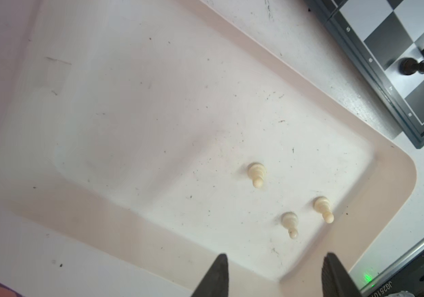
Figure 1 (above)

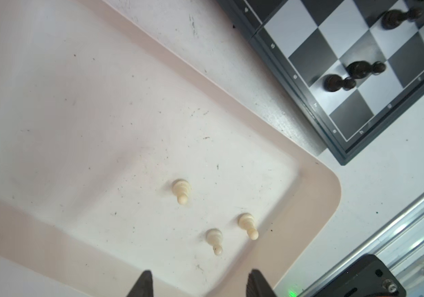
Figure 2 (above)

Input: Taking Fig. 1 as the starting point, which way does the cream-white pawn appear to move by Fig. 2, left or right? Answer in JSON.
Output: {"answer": "left"}
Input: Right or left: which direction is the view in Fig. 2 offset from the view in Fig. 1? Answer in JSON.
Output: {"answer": "right"}
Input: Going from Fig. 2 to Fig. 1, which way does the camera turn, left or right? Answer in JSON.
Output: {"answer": "left"}
